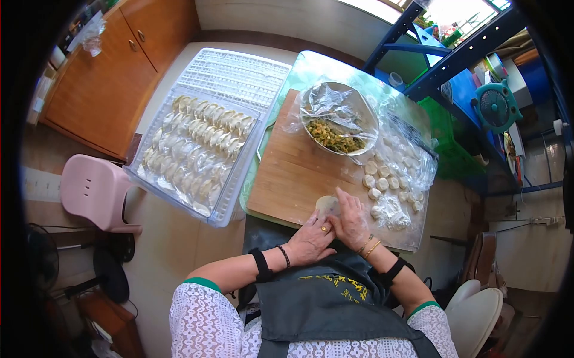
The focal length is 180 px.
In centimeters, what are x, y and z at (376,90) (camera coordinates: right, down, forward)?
(29.1, -35.5, 55.6)

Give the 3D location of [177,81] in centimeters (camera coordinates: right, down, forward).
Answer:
(-47.7, -42.2, 52.3)

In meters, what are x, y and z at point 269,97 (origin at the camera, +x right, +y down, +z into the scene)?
(-0.099, -0.319, 0.590)

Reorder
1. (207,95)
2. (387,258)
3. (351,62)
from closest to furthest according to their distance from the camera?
(387,258), (207,95), (351,62)

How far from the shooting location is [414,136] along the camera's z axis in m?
0.54

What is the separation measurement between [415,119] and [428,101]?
1.680 feet

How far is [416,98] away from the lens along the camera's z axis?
56.6cm

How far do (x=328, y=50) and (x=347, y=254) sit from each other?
4.631ft

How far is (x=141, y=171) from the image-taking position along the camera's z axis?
0.45m

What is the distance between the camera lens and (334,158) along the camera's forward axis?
1.537 feet

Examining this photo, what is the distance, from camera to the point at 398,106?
56.2cm

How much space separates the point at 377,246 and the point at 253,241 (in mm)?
294

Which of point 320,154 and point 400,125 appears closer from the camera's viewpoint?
point 320,154

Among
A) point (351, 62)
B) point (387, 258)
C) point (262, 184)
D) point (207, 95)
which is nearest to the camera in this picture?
point (387, 258)

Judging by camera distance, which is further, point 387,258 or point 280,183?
point 280,183

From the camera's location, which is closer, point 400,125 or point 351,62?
point 400,125

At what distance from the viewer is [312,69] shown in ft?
1.70

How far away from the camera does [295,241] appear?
0.38 metres

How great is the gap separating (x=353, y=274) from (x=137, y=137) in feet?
4.31

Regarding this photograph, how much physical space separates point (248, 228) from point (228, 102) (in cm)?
42.4

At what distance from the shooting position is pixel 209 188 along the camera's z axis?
0.50 meters

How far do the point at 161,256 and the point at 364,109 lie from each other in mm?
1191

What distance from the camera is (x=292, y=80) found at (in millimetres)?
500
